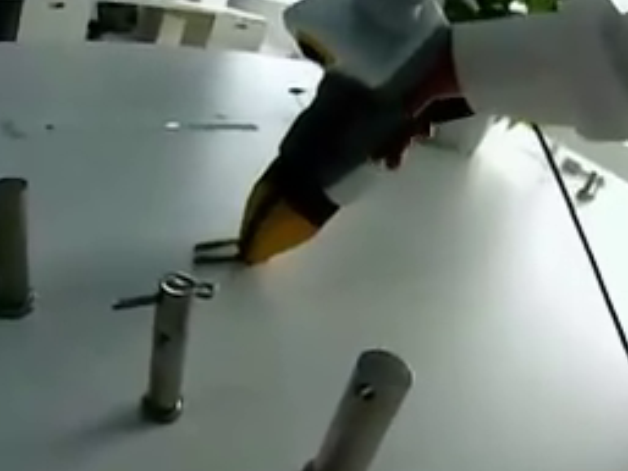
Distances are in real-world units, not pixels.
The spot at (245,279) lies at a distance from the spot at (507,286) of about 23.5 cm.
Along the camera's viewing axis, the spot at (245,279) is 31.0 cm out.
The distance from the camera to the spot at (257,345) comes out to 25.8 cm.
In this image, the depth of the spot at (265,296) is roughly 29.9 cm.
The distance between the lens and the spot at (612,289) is 52.1 cm.
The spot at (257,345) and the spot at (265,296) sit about 4.6 cm from each other.
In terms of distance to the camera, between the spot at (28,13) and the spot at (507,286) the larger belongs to the spot at (28,13).
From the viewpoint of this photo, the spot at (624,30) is 22.2 cm away.
